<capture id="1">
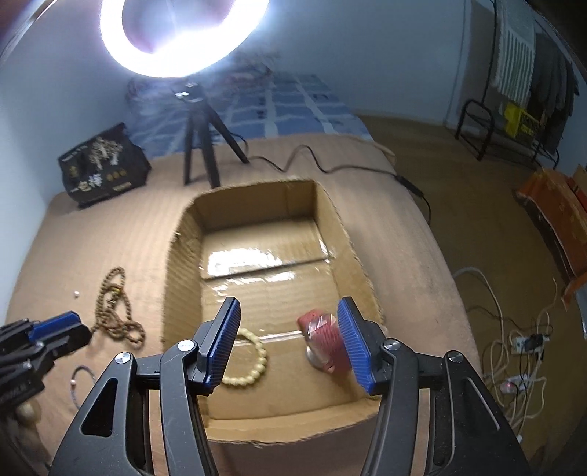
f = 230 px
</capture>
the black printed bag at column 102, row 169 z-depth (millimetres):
349
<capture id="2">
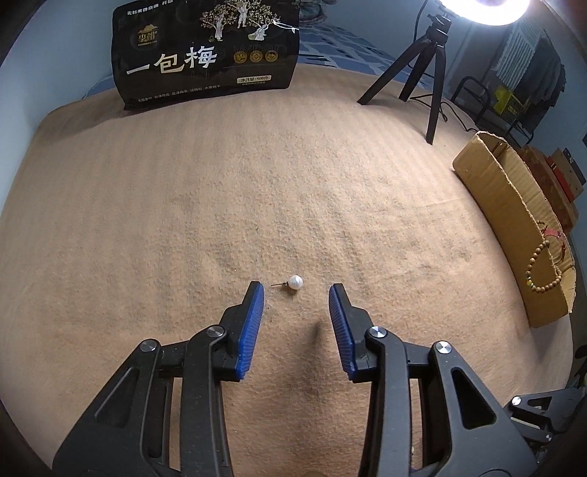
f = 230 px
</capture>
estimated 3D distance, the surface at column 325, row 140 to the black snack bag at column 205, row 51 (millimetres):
184
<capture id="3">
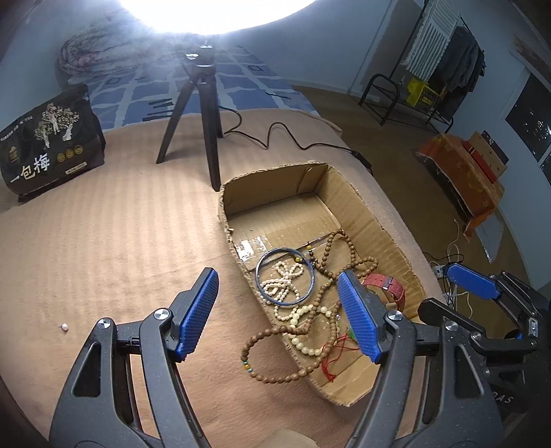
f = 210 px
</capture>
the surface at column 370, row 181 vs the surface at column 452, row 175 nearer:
surface at column 370, row 181
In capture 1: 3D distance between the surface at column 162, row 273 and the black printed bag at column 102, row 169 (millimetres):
322
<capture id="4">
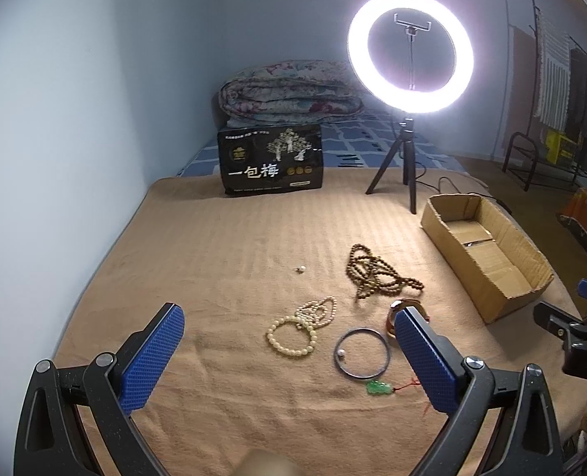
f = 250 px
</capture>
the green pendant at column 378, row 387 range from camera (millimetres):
240
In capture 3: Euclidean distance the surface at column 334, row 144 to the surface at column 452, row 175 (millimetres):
1265
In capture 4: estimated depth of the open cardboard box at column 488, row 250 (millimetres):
387
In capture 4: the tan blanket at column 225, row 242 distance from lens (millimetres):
450
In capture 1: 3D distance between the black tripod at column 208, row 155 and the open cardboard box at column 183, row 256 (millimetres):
166
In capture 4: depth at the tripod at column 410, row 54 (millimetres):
355
